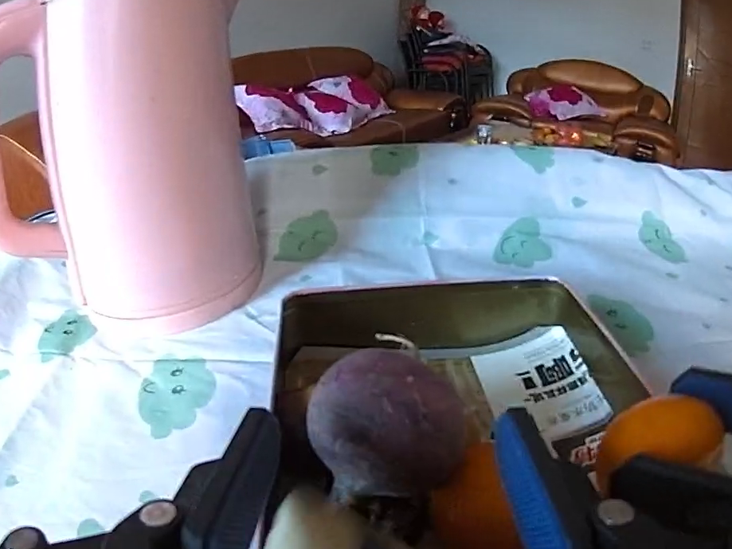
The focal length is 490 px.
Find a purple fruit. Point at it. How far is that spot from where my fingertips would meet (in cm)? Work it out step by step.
Where the fingertips would meet: pixel (383, 422), depth ≈ 13.1 cm
Purple fruit: pixel (385, 421), depth ≈ 13.7 cm
Ahead = object depth - fingertip depth = 13.7 - 13.1 = 0.6 cm
Right of the fingertips ≈ 0.0 cm
Down from the fingertips ≈ 0.1 cm
Distance = √(ahead² + right² + down²) = √(0.6² + 0.0² + 0.1²) = 0.6 cm
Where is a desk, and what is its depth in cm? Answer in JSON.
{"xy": [78, 387], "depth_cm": 23.6}
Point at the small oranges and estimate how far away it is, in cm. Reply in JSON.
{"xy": [470, 515], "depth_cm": 14.2}
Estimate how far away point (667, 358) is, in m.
0.260
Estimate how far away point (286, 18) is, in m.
2.977
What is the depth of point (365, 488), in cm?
14.1
